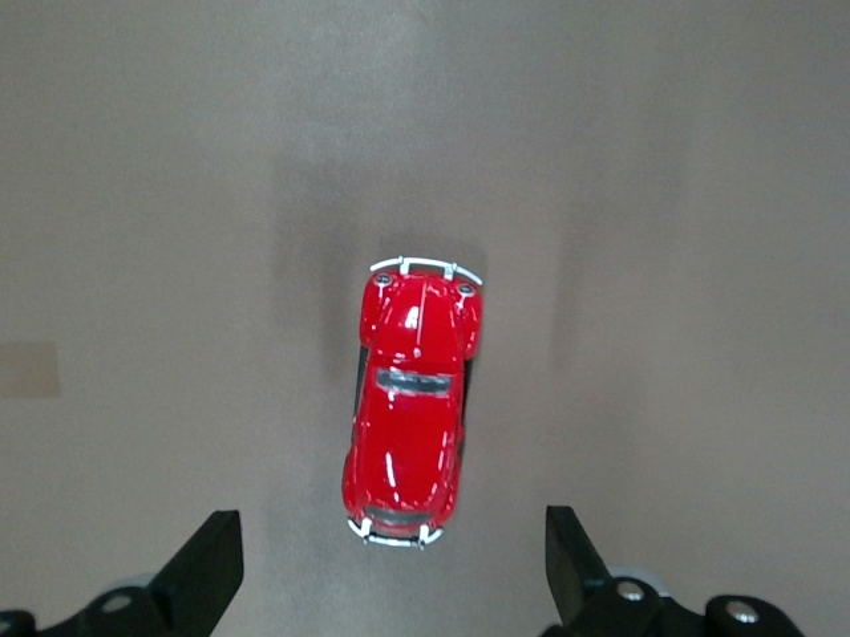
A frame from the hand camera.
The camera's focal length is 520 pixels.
Give the end-effector-frame move to the toy at x=420, y=312, all three parts. In mm, please.
=> right by 7, up by 64 and forward by 25
